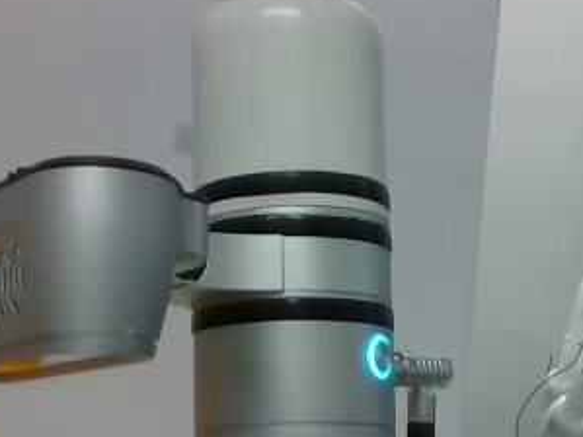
> How much distance separates the camera from the surface at (550, 348)? A rough figure will do.
Depth: 2.5 m.
> nearer the camera? the surface at (459, 402) or the surface at (552, 182)
The surface at (459, 402), by the look of it.
> Would the surface at (537, 350) be more than 4 m from the camera in this shot?
Nope
> Tell me the distance between the camera and the surface at (486, 381). A rough figure will do.
I'd say 2.5 m.
> I want to know how far the surface at (186, 112) is from the camera. A rough figure will do.
Depth: 0.8 m.
> What's the depth of the surface at (574, 116) in this frame? A rough figure will do.
Its depth is about 2.5 m.
> What's the 3D distance the surface at (552, 182) to the surface at (537, 350)? A rough figure will do.
Roughly 0.4 m in a straight line.
